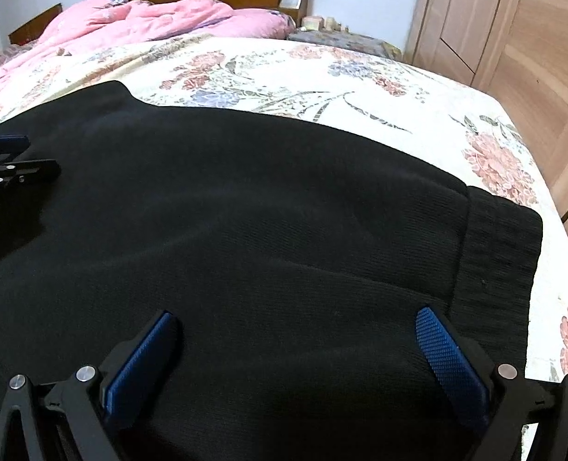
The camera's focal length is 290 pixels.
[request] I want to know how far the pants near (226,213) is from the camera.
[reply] 13.9 cm
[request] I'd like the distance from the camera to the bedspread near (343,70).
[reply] 31.6 cm
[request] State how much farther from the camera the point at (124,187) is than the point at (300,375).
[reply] 6.2 cm
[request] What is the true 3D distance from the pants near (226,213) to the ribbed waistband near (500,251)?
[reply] 13.6 cm
